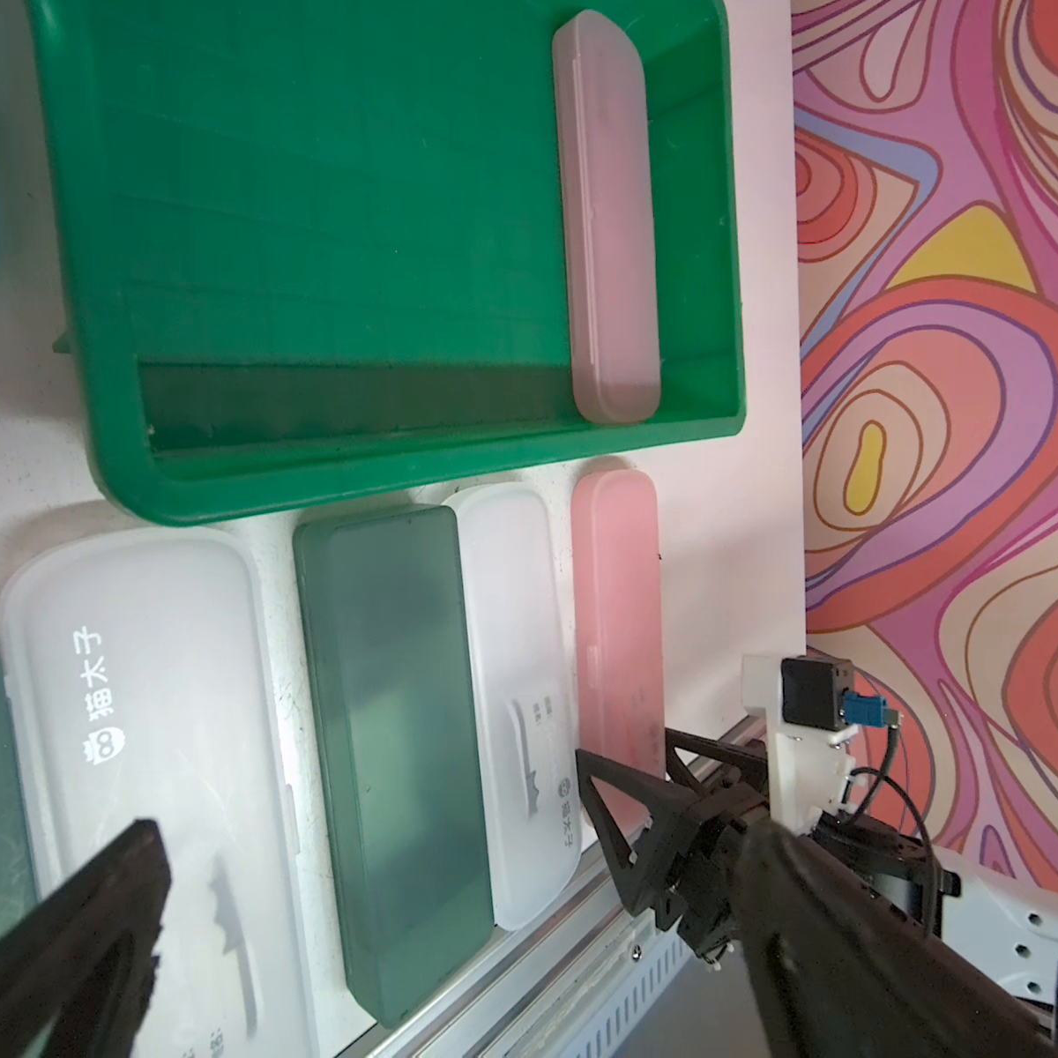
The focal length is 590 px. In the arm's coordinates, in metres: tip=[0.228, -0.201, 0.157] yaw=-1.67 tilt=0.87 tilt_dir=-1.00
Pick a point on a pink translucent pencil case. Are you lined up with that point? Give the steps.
Pink translucent pencil case: at (597, 75)
Spot straight below the gripper: (176, 696)
Offset right in the picture ≈ 0.220 m
Offset up in the picture ≈ 0.291 m
Picture right, in the arm's axes = (cos(yaw), sin(yaw)) = (cos(-1.67), sin(-1.67)) = (-0.099, -0.995)
Picture up, in the arm's axes = (-sin(yaw), cos(yaw)) = (0.995, -0.099)
Move = offset right × picture right + offset up × picture up = 0.220 × (-0.099, -0.995) + 0.291 × (0.995, -0.099) = (0.268, -0.248) m
Target = tip + move = (0.228, -0.201) + (0.268, -0.248) = (0.496, -0.449) m
Distance to move = √(0.268² + (-0.248)²) = 0.365 m
Lined up (within 0.02 m)? 0.365 ≥ 0.02, so no
